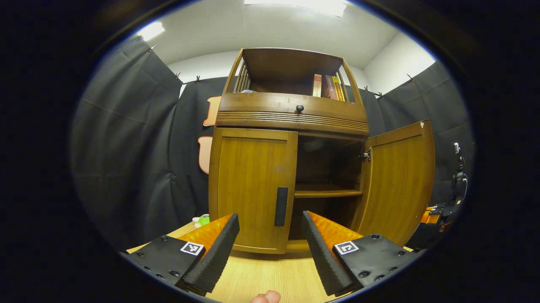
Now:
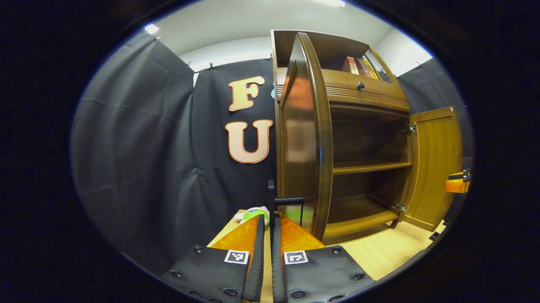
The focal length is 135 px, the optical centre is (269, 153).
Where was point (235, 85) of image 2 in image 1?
[212, 101]
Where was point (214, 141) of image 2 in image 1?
[188, 151]
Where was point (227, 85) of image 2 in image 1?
[206, 100]
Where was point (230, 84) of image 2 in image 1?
[209, 99]
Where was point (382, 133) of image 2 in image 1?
[342, 156]
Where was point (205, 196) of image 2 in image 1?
[175, 198]
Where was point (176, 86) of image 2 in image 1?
[162, 97]
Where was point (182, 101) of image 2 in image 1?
[165, 111]
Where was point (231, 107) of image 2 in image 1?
[205, 122]
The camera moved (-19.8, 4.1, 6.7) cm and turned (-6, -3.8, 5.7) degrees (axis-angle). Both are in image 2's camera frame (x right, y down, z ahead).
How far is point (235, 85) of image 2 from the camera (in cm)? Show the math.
In image 1: (212, 101)
Lens distortion: too large to triangulate
Depth ≈ 89.4 cm
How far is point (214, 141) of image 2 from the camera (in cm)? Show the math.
In image 1: (188, 151)
Lens distortion: too large to triangulate
Depth ≈ 94.9 cm
